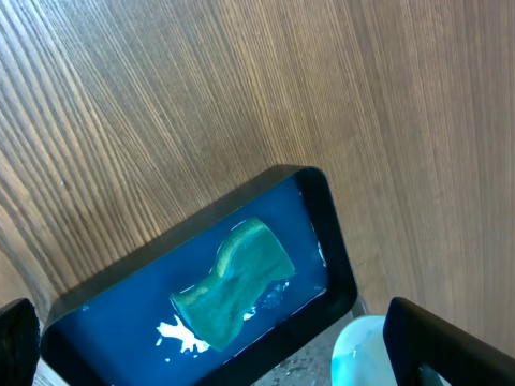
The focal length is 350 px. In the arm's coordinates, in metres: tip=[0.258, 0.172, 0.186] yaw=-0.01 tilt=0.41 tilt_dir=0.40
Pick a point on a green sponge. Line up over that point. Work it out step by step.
Green sponge: pixel (237, 276)
Spot straight below the gripper: (116, 167)
Offset right in the picture ≈ 0.096 m
Offset up in the picture ≈ -0.103 m
Picture right, in the arm's axes = (cos(yaw), sin(yaw)) = (cos(-0.01), sin(-0.01)) = (1.000, -0.010)
Picture up, in the arm's axes = (-sin(yaw), cos(yaw)) = (0.010, 1.000)
Move = offset right · picture right + offset up · picture up = 0.096 · (1.000, -0.010) + (-0.103) · (0.010, 1.000) = (0.095, -0.104) m
Target = tip + move = (0.258, 0.172) + (0.095, -0.104) = (0.353, 0.068) m
Length of the move = √(0.095² + (-0.104)²) = 0.141 m
Lined up before moving (within 0.02 m)? 0.141 ≥ 0.02, so no
